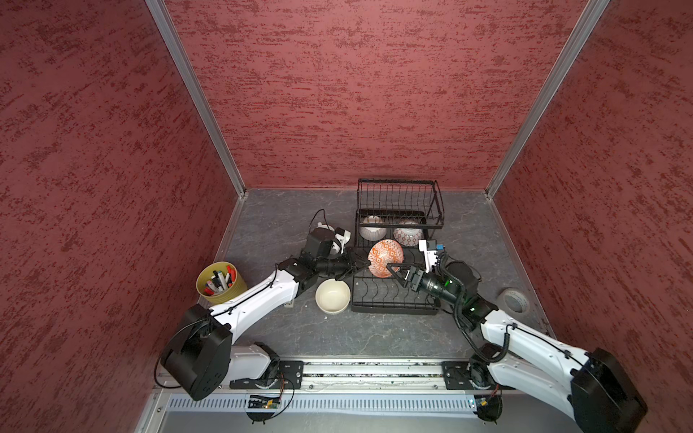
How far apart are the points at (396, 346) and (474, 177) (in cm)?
83.2
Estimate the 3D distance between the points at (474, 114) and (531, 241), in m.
0.527
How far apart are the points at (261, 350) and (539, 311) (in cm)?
93.1
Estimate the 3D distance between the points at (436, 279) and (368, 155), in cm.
62.3
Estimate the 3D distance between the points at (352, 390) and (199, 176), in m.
0.871
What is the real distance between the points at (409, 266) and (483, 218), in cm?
64.2
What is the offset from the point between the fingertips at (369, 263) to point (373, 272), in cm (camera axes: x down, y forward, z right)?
2.4, -1.7, 1.0
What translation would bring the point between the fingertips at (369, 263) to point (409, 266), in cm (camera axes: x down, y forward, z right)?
-1.1, -10.6, 9.9
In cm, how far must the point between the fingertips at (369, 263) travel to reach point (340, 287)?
17.2
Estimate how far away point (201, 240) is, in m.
0.965
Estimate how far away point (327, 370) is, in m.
0.769
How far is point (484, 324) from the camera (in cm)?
57.8
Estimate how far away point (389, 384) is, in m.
0.743
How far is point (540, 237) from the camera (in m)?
0.950
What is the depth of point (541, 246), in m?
0.946
